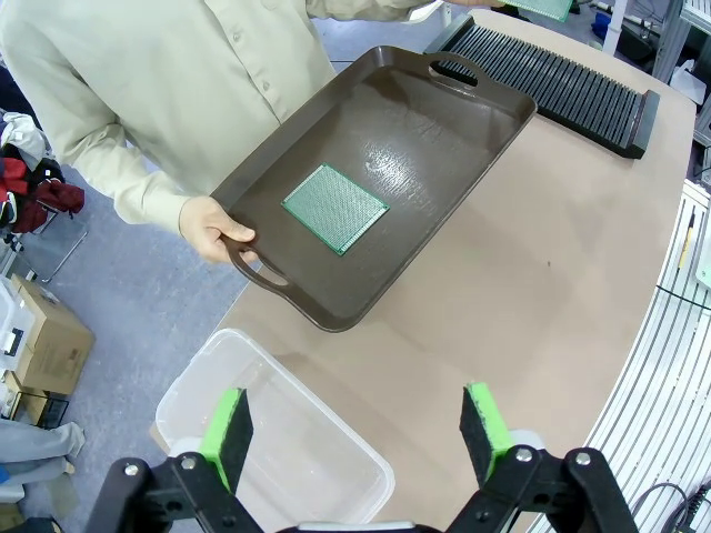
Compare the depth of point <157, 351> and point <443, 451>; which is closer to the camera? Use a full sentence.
Between point <443, 451> and point <157, 351>, the nearer to the camera turns out to be point <443, 451>.
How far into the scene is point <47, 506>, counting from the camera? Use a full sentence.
The distance from the camera to point <47, 506> comes out to 55.7 inches.
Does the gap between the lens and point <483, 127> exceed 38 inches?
No
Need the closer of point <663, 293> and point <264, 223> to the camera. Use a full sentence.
Looking at point <663, 293> and point <264, 223>, the camera sits closer to point <264, 223>.
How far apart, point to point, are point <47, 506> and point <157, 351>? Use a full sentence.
Taking depth into account, point <47, 506> and point <157, 351> are 48.2 inches apart.
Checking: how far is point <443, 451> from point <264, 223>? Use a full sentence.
Measured point to point, point <443, 451> and point <264, 223> are 15.9 inches apart.
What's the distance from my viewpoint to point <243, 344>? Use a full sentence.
From where the picture was taken, point <243, 344> is about 22.7 inches away.
